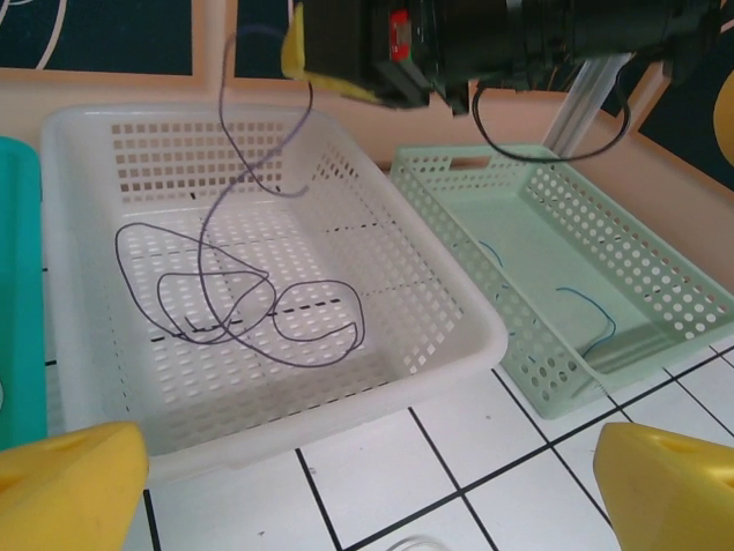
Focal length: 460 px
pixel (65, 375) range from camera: 218 mm
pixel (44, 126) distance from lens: 360 mm
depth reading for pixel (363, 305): 433 mm
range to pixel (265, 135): 482 mm
